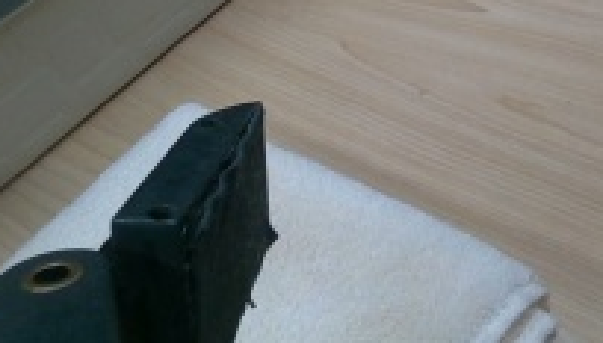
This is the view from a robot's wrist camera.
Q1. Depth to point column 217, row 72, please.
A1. 33.3 centimetres

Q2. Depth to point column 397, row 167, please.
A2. 26.4 centimetres

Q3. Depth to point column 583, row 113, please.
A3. 25.4 centimetres

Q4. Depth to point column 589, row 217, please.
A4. 22.6 centimetres

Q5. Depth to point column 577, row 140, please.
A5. 24.7 centimetres

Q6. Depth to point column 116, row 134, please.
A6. 32.4 centimetres

